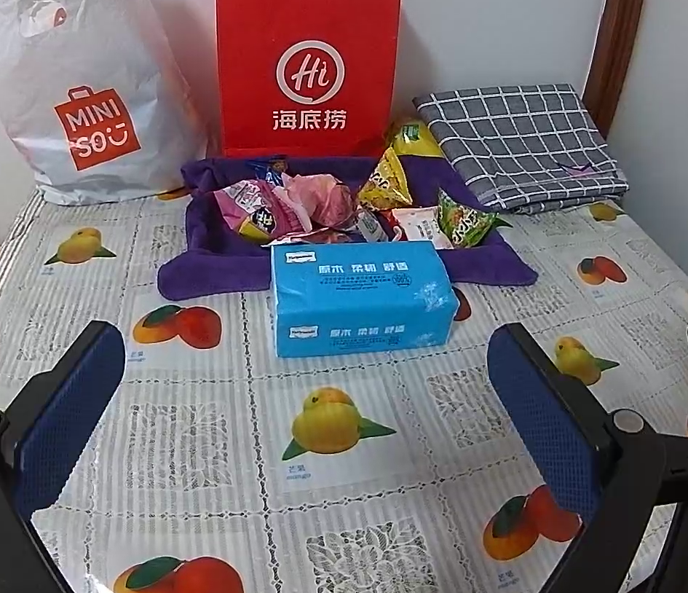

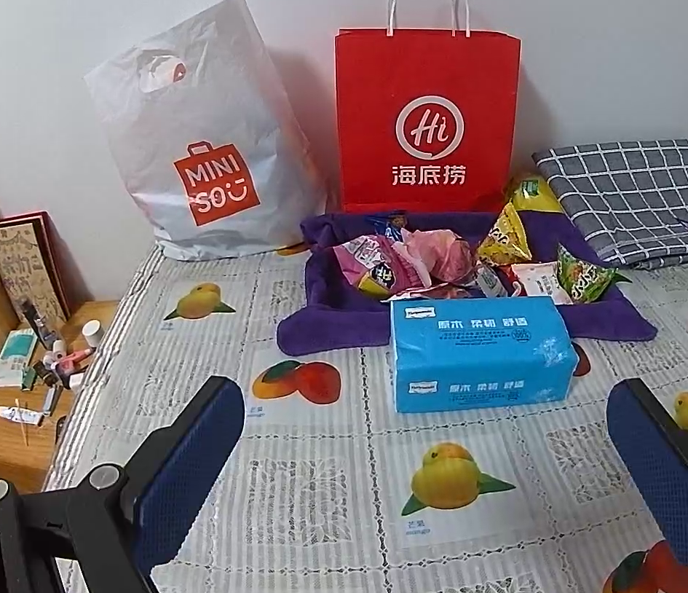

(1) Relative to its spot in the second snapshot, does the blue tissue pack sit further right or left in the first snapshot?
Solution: left
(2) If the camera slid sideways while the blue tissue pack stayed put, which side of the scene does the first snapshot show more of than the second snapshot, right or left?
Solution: right
